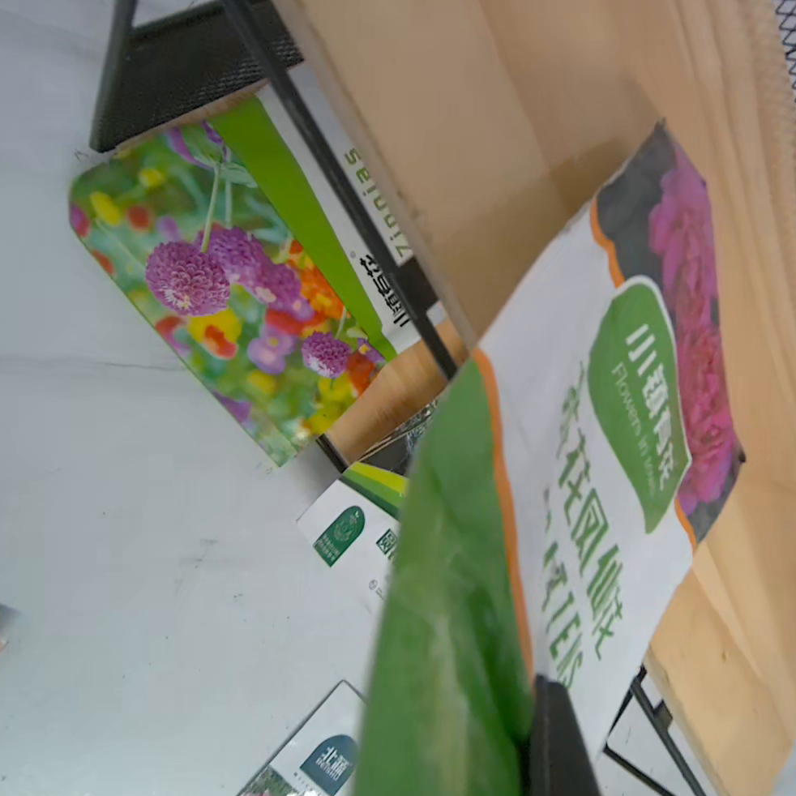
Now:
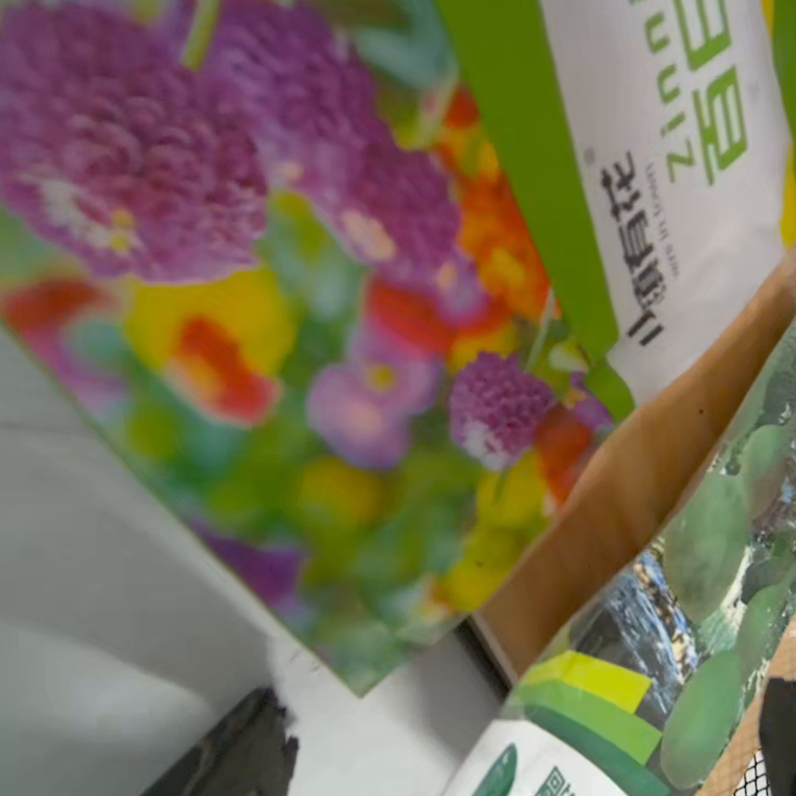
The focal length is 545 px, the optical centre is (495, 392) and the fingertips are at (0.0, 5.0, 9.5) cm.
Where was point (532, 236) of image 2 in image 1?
[332, 287]
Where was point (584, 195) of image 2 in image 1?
[352, 268]
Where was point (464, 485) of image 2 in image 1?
[312, 382]
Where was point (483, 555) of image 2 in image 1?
[326, 412]
